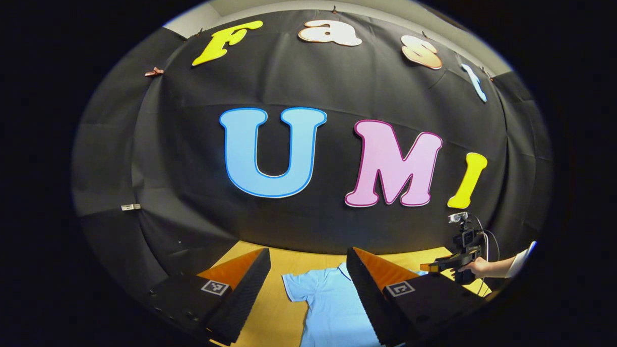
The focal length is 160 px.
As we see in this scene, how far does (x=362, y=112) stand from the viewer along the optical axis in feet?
1.469

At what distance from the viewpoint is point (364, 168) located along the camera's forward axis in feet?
1.584

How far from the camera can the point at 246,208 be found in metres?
0.547

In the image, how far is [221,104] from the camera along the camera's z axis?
0.432m

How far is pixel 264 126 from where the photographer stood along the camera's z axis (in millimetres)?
453

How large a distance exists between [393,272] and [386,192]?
46.8cm

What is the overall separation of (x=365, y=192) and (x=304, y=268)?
1.376 feet

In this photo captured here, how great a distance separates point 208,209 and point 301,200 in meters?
0.396

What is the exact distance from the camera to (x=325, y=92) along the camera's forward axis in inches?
17.15

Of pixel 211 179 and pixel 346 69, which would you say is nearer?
pixel 346 69

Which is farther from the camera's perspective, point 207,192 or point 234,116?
point 207,192

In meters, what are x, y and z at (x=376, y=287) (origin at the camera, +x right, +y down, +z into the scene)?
(0.040, 0.078, 0.068)

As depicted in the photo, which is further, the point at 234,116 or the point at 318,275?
the point at 318,275

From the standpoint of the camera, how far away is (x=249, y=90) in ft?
1.403

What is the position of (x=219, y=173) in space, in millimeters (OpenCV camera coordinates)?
(-300, -2, 492)

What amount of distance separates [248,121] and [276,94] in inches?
4.94

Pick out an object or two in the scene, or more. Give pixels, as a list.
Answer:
- wooden table [270,316]
- light blue shirt [331,310]

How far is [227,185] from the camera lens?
0.506 m
